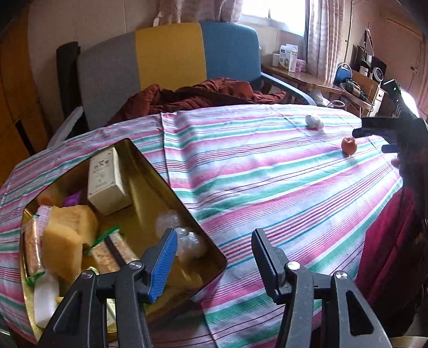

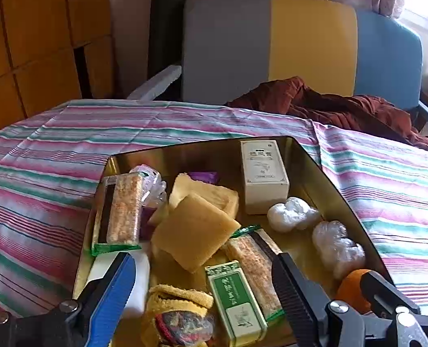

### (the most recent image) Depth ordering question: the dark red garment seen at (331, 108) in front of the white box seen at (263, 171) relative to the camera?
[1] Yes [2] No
2

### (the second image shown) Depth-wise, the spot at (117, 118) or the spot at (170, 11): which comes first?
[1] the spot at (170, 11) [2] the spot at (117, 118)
2

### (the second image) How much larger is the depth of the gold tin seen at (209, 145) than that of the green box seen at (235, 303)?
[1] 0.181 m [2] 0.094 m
1

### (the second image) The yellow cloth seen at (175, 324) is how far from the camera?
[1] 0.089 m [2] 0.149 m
2

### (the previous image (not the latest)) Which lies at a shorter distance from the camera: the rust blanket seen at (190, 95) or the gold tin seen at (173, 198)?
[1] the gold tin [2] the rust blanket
1

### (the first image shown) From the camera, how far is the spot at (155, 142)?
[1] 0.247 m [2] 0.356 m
2

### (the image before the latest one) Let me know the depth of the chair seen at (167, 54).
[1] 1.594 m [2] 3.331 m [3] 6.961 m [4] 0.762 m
4

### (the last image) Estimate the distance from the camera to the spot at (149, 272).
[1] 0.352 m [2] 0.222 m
2

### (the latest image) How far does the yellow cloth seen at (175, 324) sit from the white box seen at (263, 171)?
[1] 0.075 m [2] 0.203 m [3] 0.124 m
2

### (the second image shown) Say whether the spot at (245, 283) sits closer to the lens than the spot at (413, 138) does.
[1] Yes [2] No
1

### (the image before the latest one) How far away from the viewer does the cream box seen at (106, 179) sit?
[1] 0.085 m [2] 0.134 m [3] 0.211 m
3

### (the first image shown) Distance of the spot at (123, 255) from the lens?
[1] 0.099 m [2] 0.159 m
2

